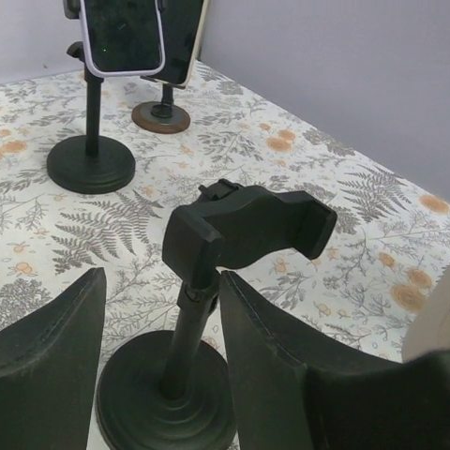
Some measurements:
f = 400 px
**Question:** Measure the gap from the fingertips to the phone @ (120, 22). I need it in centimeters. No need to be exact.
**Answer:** 30

